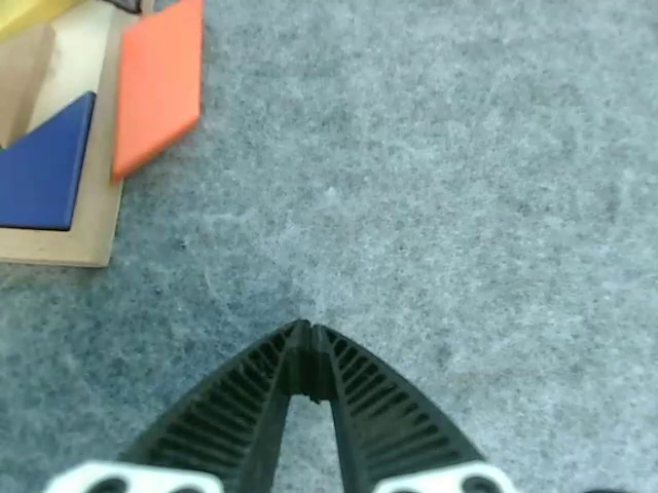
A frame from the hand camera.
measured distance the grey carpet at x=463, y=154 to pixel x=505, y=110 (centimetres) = 2.3
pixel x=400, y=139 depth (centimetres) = 16.0
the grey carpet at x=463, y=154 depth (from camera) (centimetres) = 16.0
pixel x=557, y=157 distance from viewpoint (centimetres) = 16.1
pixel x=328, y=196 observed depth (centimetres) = 15.5
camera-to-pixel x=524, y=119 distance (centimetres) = 16.4
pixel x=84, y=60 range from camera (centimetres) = 16.2
